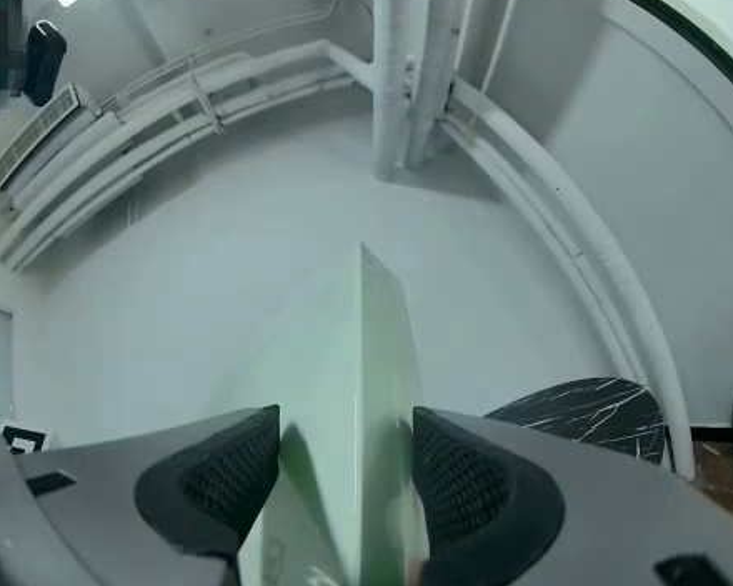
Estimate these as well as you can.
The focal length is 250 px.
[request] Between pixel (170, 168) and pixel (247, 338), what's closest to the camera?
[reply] pixel (247, 338)
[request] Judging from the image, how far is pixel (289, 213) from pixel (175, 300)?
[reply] 0.752 m
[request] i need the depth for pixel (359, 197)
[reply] 1.290 m
